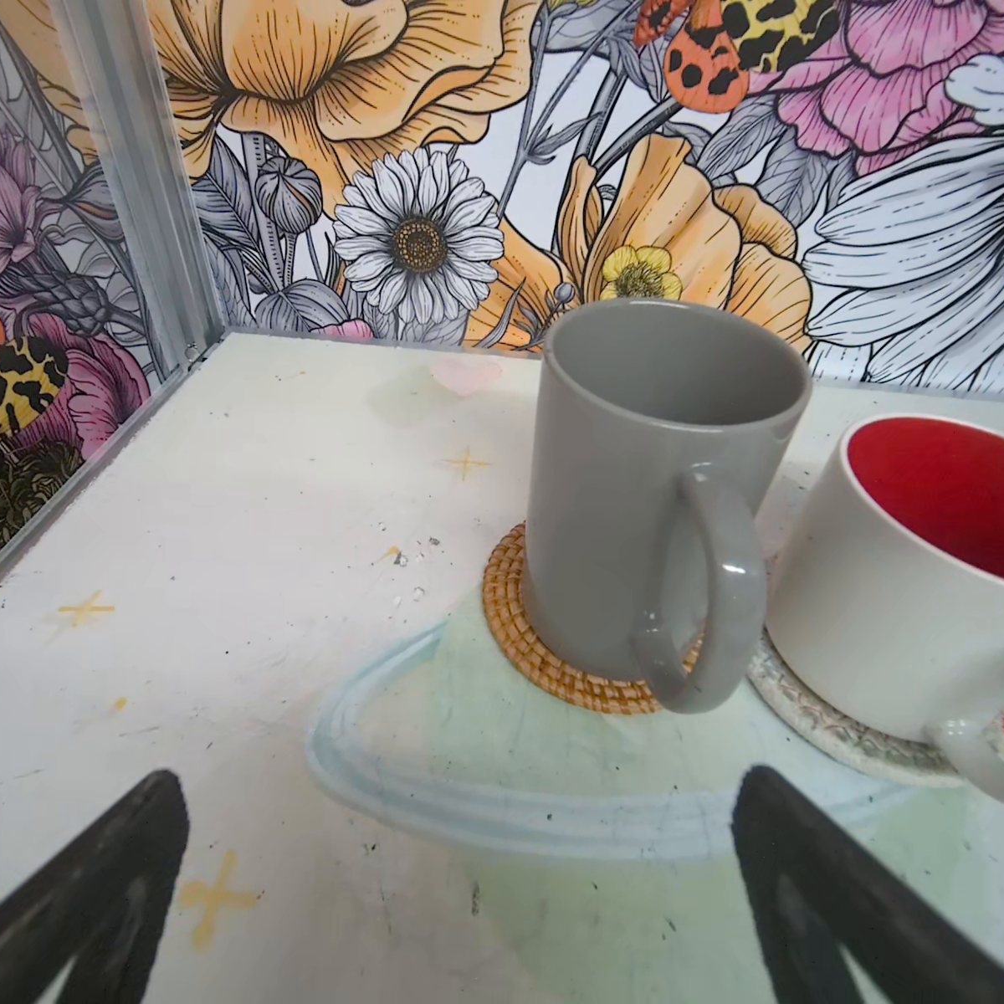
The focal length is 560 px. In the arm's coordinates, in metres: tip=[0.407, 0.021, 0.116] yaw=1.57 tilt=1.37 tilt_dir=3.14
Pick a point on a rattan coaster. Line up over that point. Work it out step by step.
Rattan coaster: pixel (557, 670)
Where the gripper would land: (452, 989)
Gap right in the image: about 0.041 m
Gap up in the image: about 0.090 m
Image right, in the arm's axes = (cos(yaw), sin(yaw)) = (cos(1.57), sin(1.57)) = (0.001, 1.000)
Image up, in the arm's axes = (-sin(yaw), cos(yaw)) = (-1.000, 0.001)
Move = gap right * image right + gap up * image up = 0.041 * (0.001, 1.000) + 0.090 * (-1.000, 0.001) = (-0.090, 0.041) m
Goal = tip + move = (0.407, 0.021) + (-0.090, 0.041) = (0.317, 0.062) m
Length of the move = sqrt((-0.090)^2 + 0.041^2) = 0.099 m
Lined up before the move (within 0.02 m)? 0.099 >= 0.02, so no
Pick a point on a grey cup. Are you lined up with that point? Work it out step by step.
Grey cup: pixel (653, 486)
Where the gripper would land: (452, 989)
Gap right in the image: about 0.054 m
Gap up in the image: about 0.079 m
Image right, in the arm's axes = (cos(yaw), sin(yaw)) = (cos(1.57), sin(1.57)) = (0.001, 1.000)
Image up, in the arm's axes = (-sin(yaw), cos(yaw)) = (-1.000, 0.001)
Move = gap right * image right + gap up * image up = 0.054 * (0.001, 1.000) + 0.079 * (-1.000, 0.001) = (-0.079, 0.054) m
Goal = tip + move = (0.407, 0.021) + (-0.079, 0.054) = (0.328, 0.075) m
Length of the move = sqrt((-0.079)^2 + 0.054^2) = 0.096 m
Lined up (within 0.02 m)? 0.096 >= 0.02, so no
